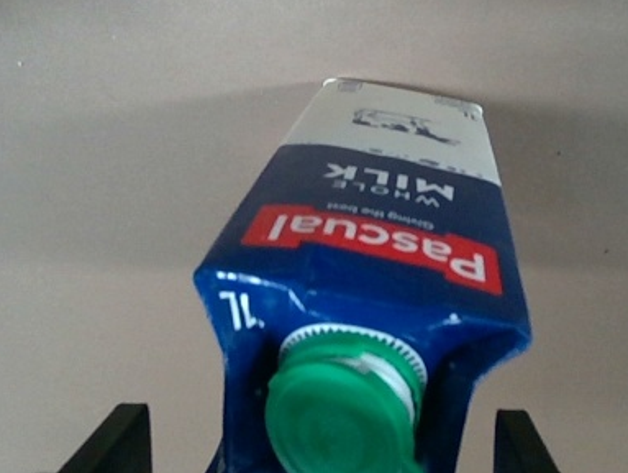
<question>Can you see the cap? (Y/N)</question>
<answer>Y.</answer>
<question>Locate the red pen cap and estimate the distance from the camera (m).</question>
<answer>I can't answer that: there isn't a red pen cap in the photo.</answer>
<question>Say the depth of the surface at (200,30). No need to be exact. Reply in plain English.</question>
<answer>The photo places the surface at (200,30) at a depth of 0.30 m.</answer>
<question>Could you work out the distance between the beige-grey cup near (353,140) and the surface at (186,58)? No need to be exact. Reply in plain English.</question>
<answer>This photo doesn't show any beige-grey cup.</answer>
